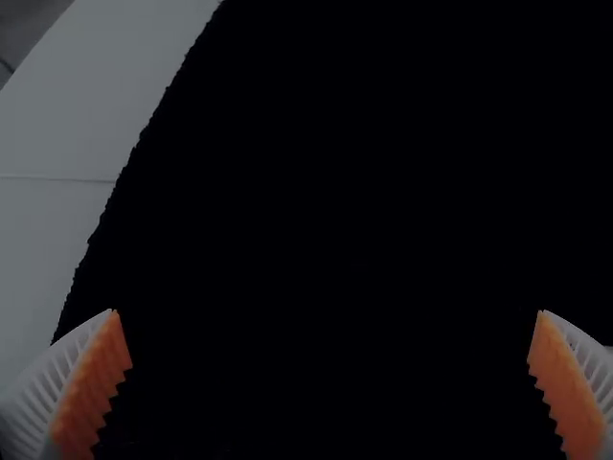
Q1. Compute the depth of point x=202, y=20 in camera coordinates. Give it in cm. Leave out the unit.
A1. 38.2

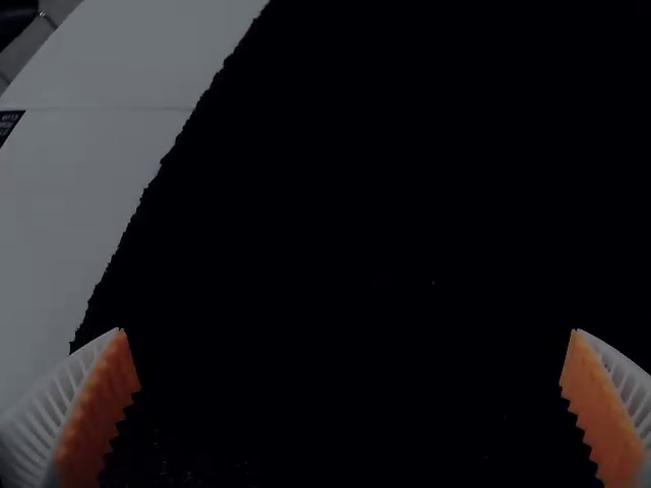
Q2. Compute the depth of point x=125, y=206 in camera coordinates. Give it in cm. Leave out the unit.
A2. 25.1

